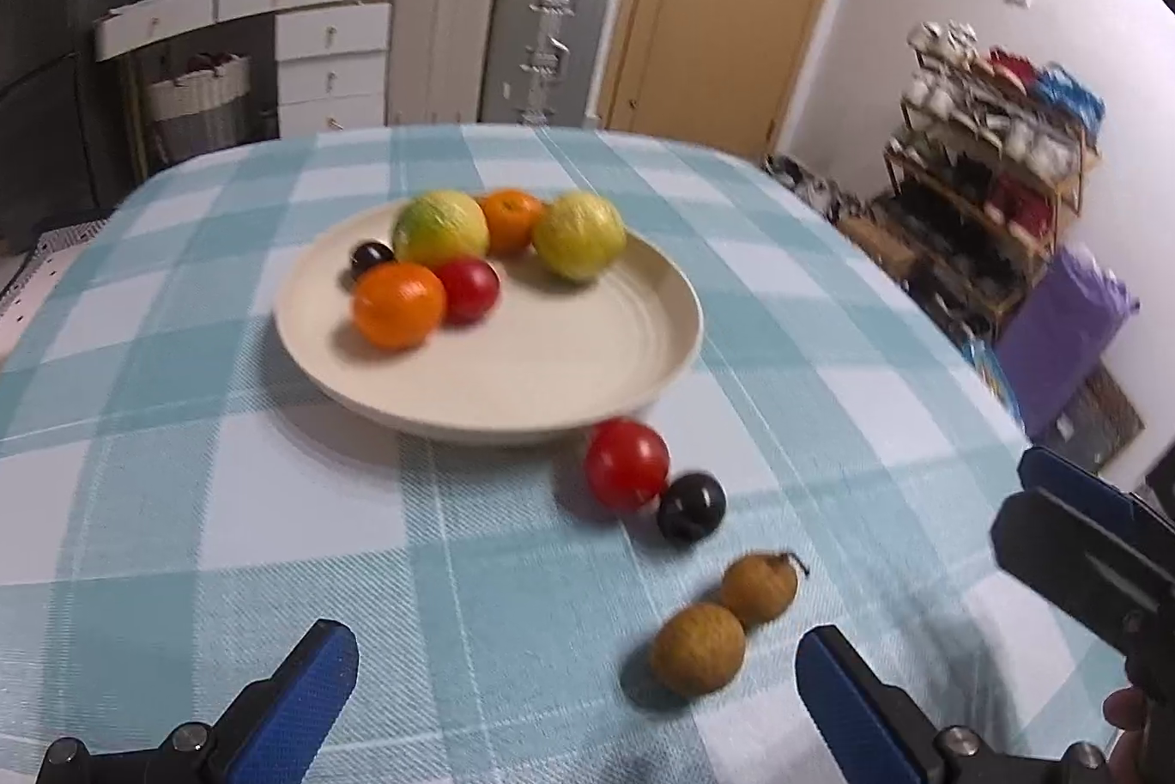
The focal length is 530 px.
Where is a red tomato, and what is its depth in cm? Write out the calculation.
Pixel: (626, 463)
Edges: (619, 514), (633, 420)
Apparent span = sqrt((633 - 619)^2 + (514 - 420)^2) = 95 px
Real span: about 3.2 cm
Distance = focal length * real span / apparent span = 530 * 3.2 / 95 = 17.9 cm
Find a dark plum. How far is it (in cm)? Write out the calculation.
Pixel: (691, 506)
Edges: (659, 529), (721, 488)
Apparent span = sqrt((721 - 659)^2 + (529 - 488)^2) = 74 px
Real span: about 2.5 cm
Distance = focal length * real span / apparent span = 530 * 2.5 / 74 = 17.9 cm
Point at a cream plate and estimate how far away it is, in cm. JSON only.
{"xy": [573, 381], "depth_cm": 22.5}
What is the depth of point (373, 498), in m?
0.175
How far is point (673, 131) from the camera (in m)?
2.008
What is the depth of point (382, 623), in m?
0.148
